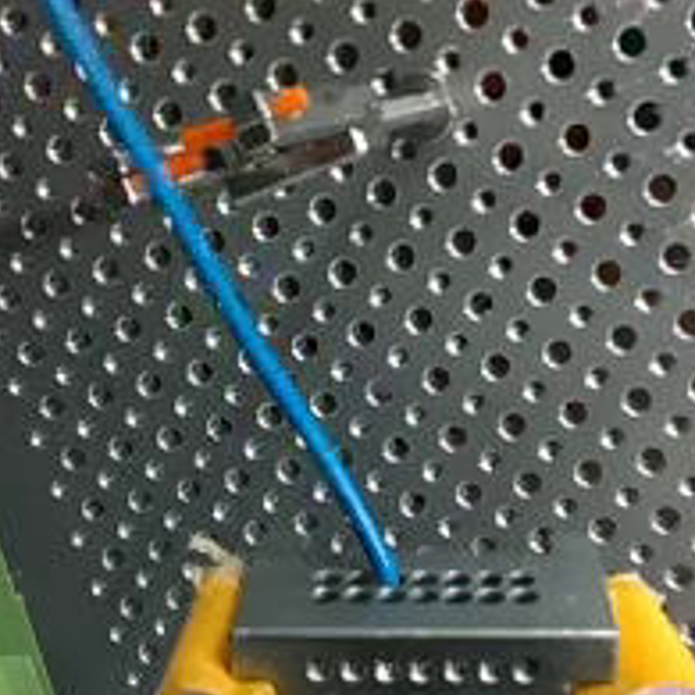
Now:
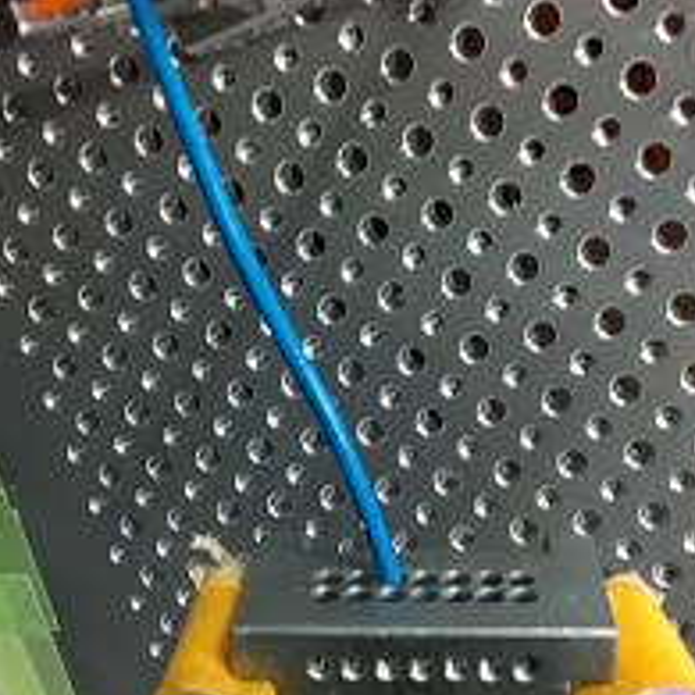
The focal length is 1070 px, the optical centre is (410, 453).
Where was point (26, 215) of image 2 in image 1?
[41, 321]
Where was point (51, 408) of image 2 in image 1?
[58, 496]
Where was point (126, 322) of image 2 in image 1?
[133, 417]
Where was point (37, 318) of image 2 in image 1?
[48, 415]
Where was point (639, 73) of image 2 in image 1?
[592, 202]
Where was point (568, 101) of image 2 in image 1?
[531, 224]
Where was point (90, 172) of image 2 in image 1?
[103, 284]
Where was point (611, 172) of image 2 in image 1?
[571, 284]
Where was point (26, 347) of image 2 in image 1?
[36, 441]
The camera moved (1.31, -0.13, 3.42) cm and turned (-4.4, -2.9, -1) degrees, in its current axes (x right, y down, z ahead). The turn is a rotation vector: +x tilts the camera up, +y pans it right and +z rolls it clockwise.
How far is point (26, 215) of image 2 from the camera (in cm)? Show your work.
Match in image 1: (41, 321)
Lens distortion: small
Without the rotation = (41, 321) rotated by (4.4, 2.9, 1) degrees = (99, 233)
Parallax in x = 99 - 26 = 73 px
Pixels from centre = 99 - 410 = -311 px
Depth = (focal length * move right - pixels from centre * move ahead) / parallax = (1070 * 1.31 - (-311) * 3.42) / 73 = (1401.7 - (-1063.62)) / 73 = 2465.32 / 73 = 33.8 cm
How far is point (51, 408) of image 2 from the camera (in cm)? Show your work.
Match in image 1: (58, 496)
Lens distortion: small
Without the rotation = (58, 496) rotated by (4.4, 2.9, 1) degrees = (117, 408)
Parallax in x = 117 - 51 = 66 px
Pixels from centre = 117 - 410 = -293 px
Depth = (focal length * move right - pixels from centre * move ahead) / parallax = (1070 * 1.31 - (-293) * 3.42) / 66 = (1401.7 - (-1002.06)) / 66 = 2403.76 / 66 = 36.4 cm
